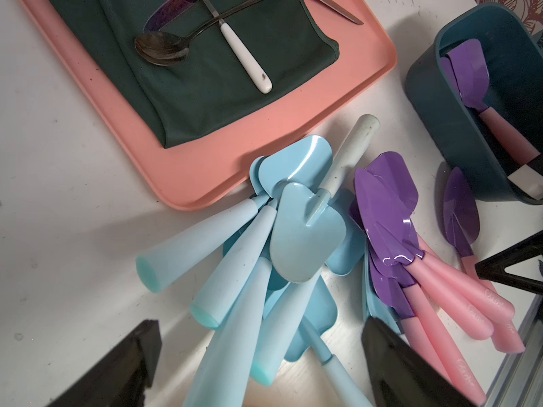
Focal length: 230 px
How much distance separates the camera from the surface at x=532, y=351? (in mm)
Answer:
334mm
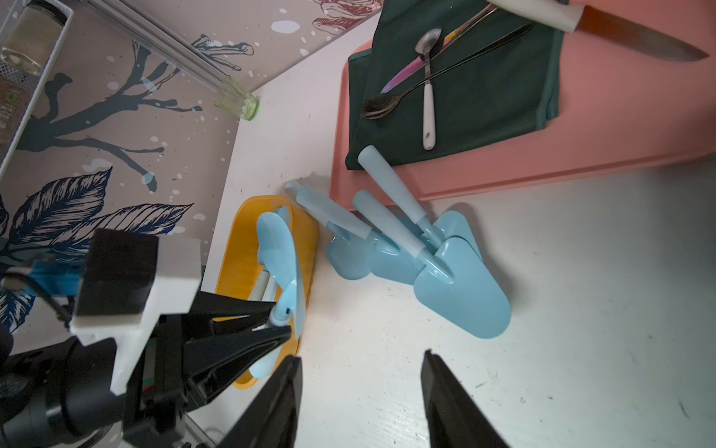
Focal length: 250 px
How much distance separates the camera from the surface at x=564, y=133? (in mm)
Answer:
231mm
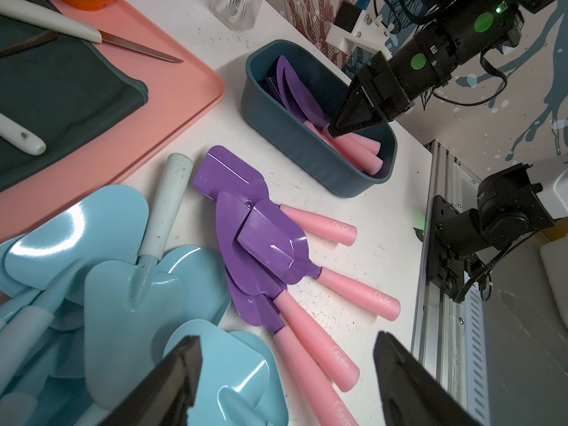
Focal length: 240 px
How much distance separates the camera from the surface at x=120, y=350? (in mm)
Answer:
155mm
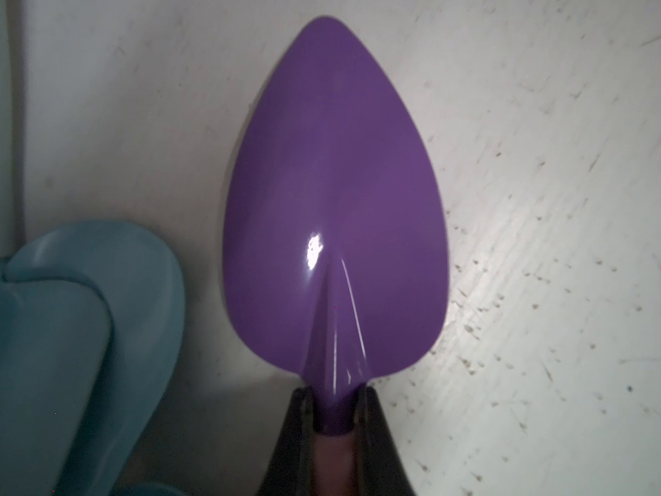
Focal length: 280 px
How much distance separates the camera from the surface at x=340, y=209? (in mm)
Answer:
84mm
